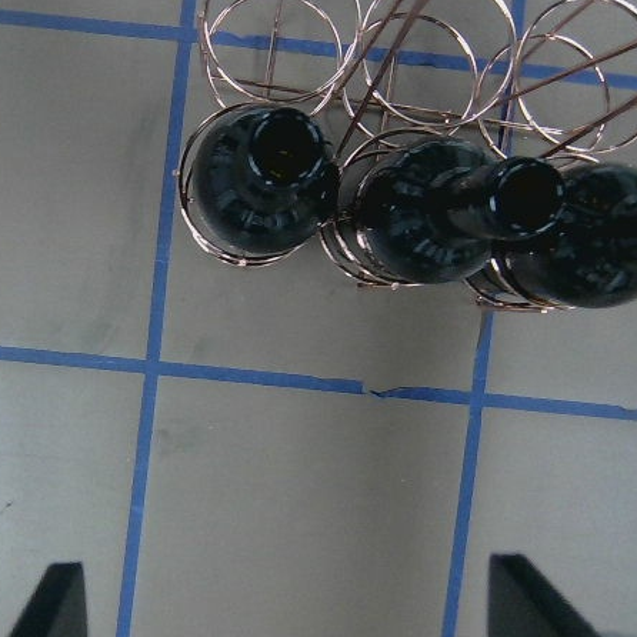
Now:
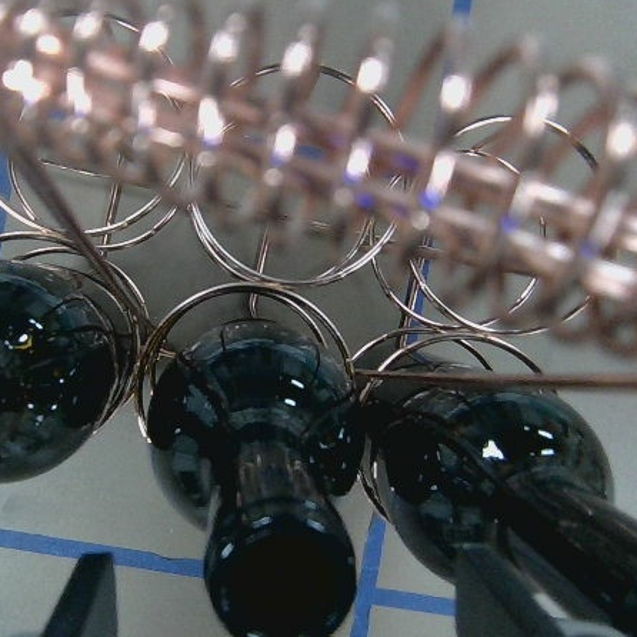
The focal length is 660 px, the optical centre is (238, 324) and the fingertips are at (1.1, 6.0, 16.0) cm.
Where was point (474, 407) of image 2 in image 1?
[580, 181]
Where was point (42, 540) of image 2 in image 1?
[226, 371]
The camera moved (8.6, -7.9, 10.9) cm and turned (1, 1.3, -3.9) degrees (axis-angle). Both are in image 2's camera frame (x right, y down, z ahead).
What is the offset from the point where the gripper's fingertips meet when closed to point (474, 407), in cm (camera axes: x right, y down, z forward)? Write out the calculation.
Match in image 1: (580, 181)
Lens distortion: small
Without the rotation = (580, 181) rotated by (-1, -1.3, 3.9) degrees = (569, 217)
Disparity in y = 217 - 407 = -190 px
Pixels from centre = 217 - 324 = -107 px
Depth = (focal length × move down - pixels from centre × move ahead) / disparity = (660 × (-7.9) - (-107) × 10.9) / (-190) = (-5214 - (-1166.3)) / (-190) = -4047.7 / (-190) = 21.3 cm
Right of the camera = (x - centre x) × depth / focal length = (474 - 238) × 21.3 / 660 = 7.6 cm
Down from the camera = (y - centre y) × depth / focal length = (407 - 324) × 21.3 / 660 = 2.7 cm
From the fingertips = (right, down, depth) - fingertips = (7.6, 2.7, 21.3) - (1.1, 6.0, 16.0) = (6.5, -3.3, 5.3) cm
Is that point where the fingertips would close? no
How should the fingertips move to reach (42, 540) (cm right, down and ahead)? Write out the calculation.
Match in image 1: (226, 371)
Lens distortion: small
Without the rotation = (226, 371) rotated by (-1, -1.3, 3.9) degrees = (207, 381)
Disparity in x = 207 - 42 = 165 px
Pixels from centre = 207 - 238 = -31 px
Depth = (focal length × move right - pixels from centre × move ahead) / disparity = (660 × 8.6 - (-31) × 10.9) / 165 = (5676 - (-337.9)) / 165 = 6013.9 / 165 = 36.4 cm
Right of the camera = (x - centre x) × depth / focal length = (42 - 238) × 36.4 / 660 = -10.8 cm
Down from the camera = (y - centre y) × depth / focal length = (540 - 324) × 36.4 / 660 = 11.9 cm
From the fingertips = (right, down, depth) - fingertips = (-10.8, 11.9, 36.4) - (1.1, 6.0, 16.0) = (-11.9, 5.9, 20.4) cm
Is that point where the fingertips would close? no
